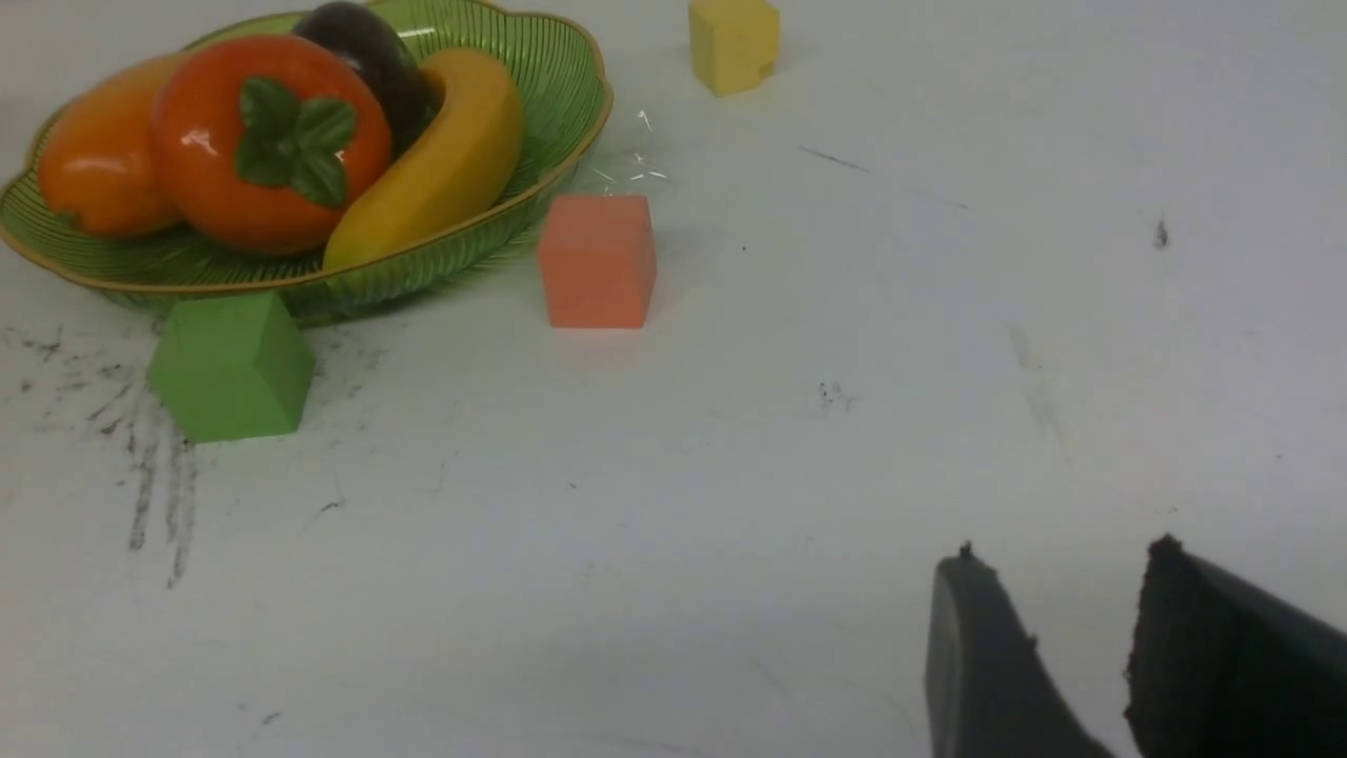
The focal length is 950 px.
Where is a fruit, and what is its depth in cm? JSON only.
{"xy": [268, 124], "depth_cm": 34.9}
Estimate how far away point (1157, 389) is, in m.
0.307
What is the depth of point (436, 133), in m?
0.393
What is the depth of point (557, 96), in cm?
45.0
